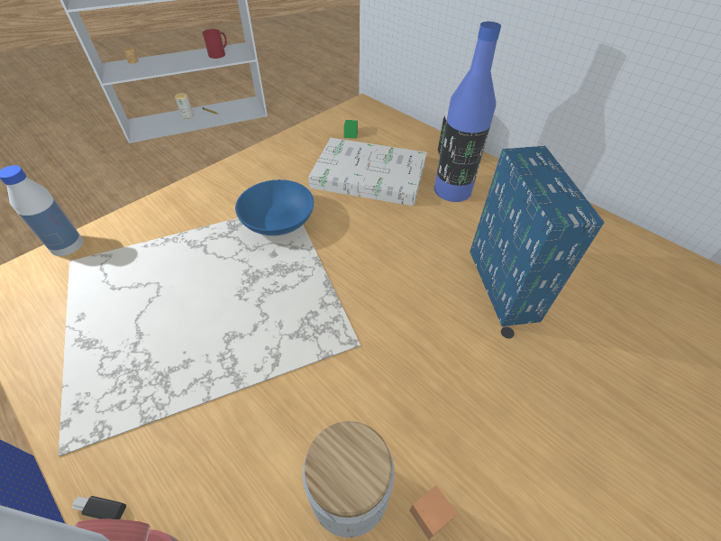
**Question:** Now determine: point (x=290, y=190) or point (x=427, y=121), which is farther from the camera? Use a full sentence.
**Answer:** Comparing point (x=427, y=121) and point (x=290, y=190), the more distant object is point (x=427, y=121).

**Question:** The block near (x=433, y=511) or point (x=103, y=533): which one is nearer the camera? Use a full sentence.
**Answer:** When the block near (x=433, y=511) and point (x=103, y=533) are compared by distance to the camera, the closer is point (x=103, y=533).

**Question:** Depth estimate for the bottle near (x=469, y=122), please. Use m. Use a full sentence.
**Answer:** The bottle near (x=469, y=122) lies at roughly 0.666 metres from the camera.

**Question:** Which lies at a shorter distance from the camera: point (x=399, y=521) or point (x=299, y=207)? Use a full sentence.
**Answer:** Out of point (x=399, y=521) and point (x=299, y=207), closest to the camera is point (x=399, y=521).

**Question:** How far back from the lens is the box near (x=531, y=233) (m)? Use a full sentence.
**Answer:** The scene depth at the box near (x=531, y=233) is 0.497 metres.

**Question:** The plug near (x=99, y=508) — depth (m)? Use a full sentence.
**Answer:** Measured from the camera, the plug near (x=99, y=508) is 0.437 metres away.

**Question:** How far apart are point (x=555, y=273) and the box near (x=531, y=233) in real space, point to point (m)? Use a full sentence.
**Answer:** Between point (x=555, y=273) and the box near (x=531, y=233), the distance is 0.068 metres.

